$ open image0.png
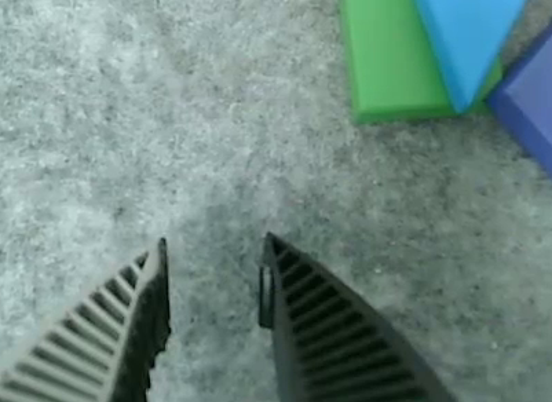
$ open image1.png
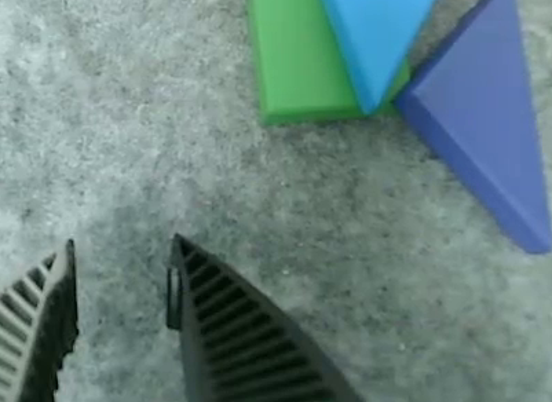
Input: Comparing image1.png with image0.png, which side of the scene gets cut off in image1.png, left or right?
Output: Left
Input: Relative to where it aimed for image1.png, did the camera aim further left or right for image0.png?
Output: Left
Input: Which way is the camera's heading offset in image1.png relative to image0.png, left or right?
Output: Right
